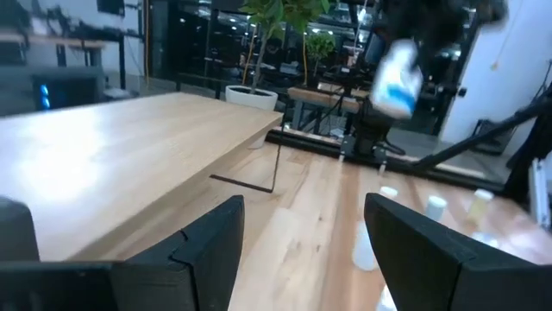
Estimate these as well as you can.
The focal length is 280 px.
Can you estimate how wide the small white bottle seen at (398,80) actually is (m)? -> Looks like 0.058 m.
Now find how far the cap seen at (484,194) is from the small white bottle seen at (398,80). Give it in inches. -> Around 13.1 in.
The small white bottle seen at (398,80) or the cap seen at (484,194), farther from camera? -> Probably the cap.
